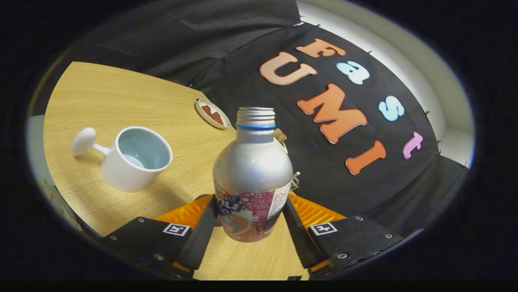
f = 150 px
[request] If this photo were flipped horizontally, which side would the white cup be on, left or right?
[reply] Right
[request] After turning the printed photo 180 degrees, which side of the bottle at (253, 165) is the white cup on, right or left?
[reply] Right
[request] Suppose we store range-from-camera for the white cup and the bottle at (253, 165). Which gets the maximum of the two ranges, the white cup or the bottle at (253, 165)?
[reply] The white cup
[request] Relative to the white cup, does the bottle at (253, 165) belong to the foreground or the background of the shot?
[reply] The foreground
